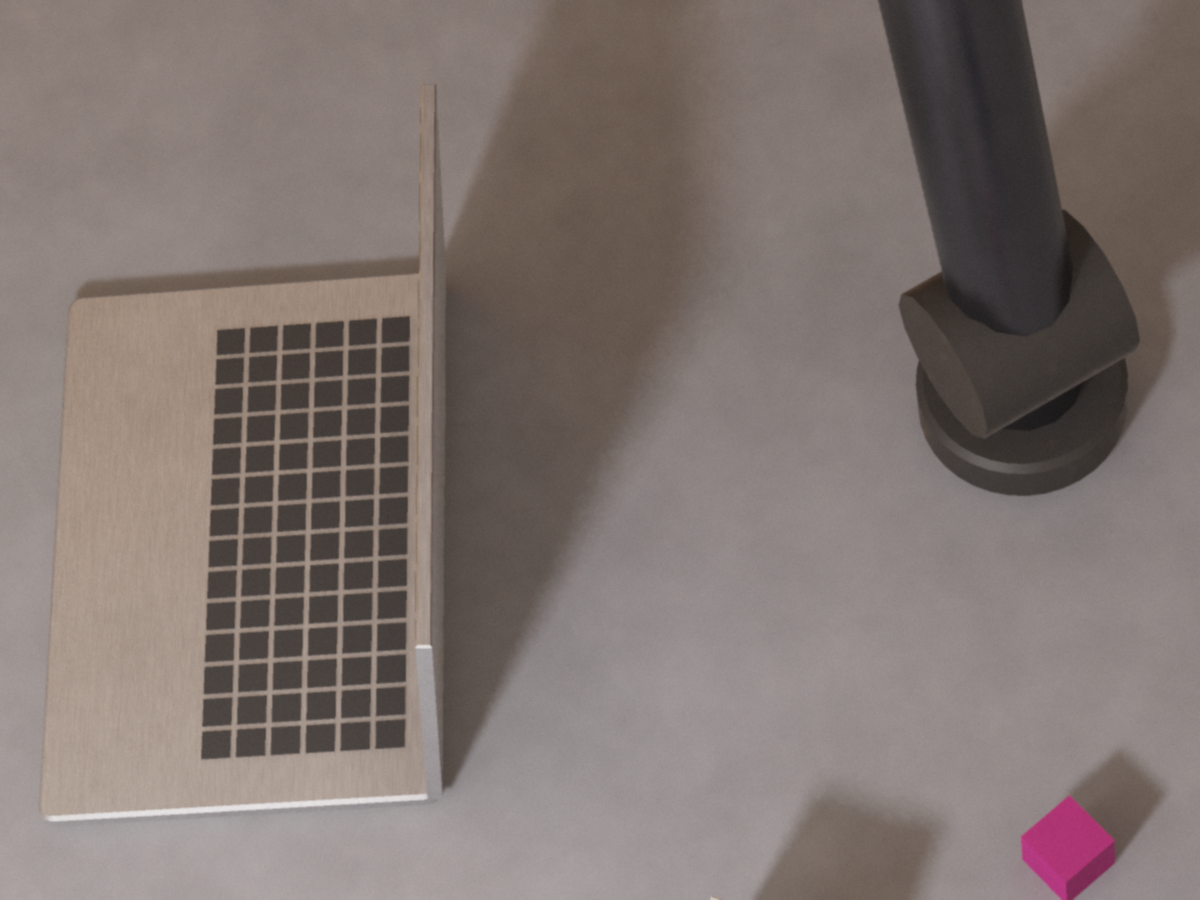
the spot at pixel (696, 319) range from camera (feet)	6.9
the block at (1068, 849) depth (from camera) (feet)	6.2
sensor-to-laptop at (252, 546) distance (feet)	6.8
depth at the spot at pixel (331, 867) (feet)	6.5
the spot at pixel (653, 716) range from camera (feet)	6.6
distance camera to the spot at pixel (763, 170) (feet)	7.0
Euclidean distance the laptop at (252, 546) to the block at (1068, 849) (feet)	1.6
